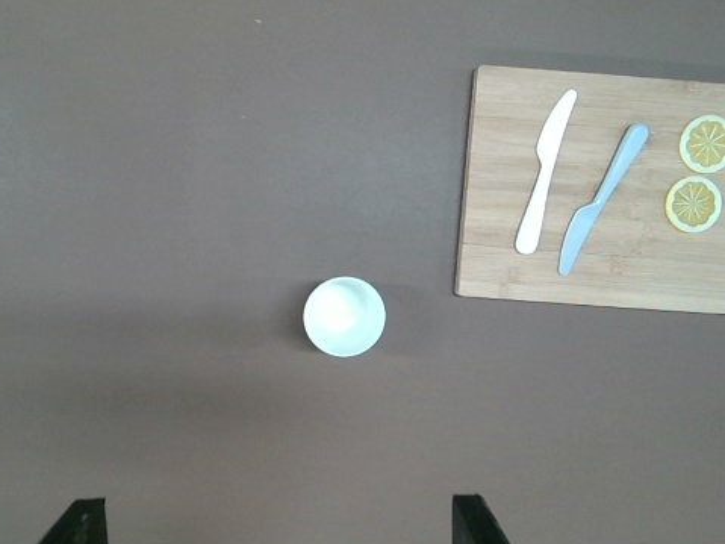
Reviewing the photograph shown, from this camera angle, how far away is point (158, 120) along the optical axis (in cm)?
60.5

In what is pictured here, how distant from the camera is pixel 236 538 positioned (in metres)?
0.641

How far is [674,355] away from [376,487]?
36.0 cm

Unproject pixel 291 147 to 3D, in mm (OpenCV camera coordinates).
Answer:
(-76, -131, 618)

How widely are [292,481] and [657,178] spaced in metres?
0.510

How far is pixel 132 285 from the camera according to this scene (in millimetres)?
613

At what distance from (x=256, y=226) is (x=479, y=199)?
23.6cm

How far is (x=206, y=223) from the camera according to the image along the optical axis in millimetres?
616

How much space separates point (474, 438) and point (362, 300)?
0.697ft

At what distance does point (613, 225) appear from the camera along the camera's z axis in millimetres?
641

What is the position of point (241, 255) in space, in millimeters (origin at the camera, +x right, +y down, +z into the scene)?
(-130, -18, 621)

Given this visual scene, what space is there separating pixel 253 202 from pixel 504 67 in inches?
11.63

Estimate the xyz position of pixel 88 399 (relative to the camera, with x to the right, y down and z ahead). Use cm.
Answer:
(-30.1, 14.0, 61.7)

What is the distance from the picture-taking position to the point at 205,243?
24.30 inches

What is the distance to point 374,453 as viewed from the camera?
0.647 meters

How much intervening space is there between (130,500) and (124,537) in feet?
0.144

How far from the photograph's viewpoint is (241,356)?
24.73 inches

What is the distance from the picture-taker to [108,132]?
601mm
